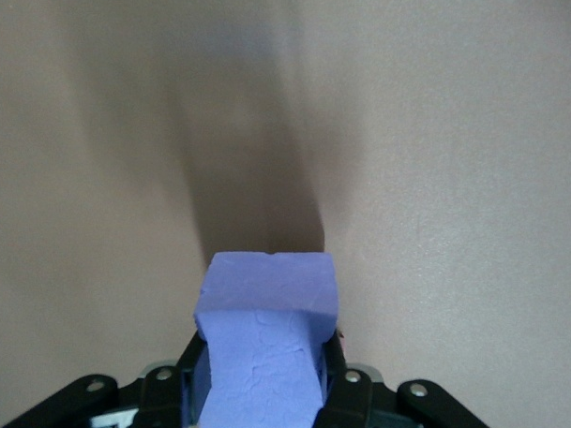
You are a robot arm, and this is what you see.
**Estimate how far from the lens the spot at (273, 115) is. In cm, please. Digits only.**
18.2

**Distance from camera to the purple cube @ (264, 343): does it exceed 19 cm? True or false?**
False.

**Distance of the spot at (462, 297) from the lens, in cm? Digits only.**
19.8

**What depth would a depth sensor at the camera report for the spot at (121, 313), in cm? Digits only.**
23.9

